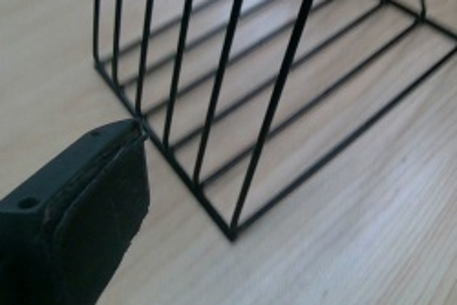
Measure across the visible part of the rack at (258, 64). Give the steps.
Actual size ≈ 22.5 cm
Edges: (95, 66), (441, 66)
Apparent size = 441 - 95 = 346 px
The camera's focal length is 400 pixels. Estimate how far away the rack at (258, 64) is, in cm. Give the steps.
Distance = focal length * actual size / apparent size = 400 * 22.5 / 346 = 26.0 cm
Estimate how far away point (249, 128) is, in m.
0.231
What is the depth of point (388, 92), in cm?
24.0
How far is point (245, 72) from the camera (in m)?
0.259
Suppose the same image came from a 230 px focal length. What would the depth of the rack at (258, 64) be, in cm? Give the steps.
Distance = focal length * actual size / apparent size = 230 * 22.5 / 346 = 15.0 cm
